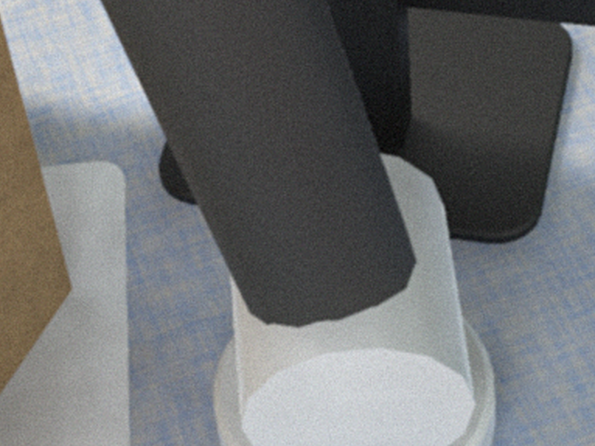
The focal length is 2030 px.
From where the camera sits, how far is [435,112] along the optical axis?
1174 millimetres

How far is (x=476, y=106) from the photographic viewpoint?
3.855 ft

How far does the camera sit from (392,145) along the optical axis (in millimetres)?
1161

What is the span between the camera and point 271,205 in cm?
85.1

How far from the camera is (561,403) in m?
1.06

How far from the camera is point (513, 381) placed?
42.05 inches
